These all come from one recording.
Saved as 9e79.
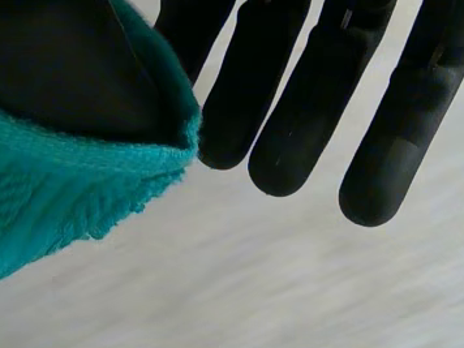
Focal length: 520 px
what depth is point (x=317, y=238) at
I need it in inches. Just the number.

23

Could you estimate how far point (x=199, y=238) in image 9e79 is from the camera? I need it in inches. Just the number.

22

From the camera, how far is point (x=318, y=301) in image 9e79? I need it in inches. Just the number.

23

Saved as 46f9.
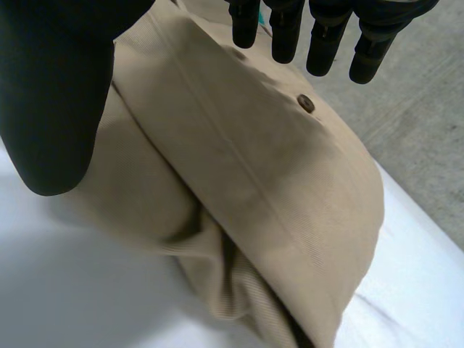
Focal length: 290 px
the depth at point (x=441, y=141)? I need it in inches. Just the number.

23

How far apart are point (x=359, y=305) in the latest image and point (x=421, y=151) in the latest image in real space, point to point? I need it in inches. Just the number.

21

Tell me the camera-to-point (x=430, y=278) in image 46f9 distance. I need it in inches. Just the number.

12

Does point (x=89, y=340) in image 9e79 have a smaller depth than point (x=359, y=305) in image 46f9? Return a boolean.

false

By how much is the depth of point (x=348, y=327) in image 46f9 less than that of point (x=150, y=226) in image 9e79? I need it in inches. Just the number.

15

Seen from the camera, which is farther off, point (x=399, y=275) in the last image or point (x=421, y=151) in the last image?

point (x=421, y=151) in the last image

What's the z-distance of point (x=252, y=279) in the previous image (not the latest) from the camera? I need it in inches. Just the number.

22

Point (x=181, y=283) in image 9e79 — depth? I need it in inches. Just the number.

21

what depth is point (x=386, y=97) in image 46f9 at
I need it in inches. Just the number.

26

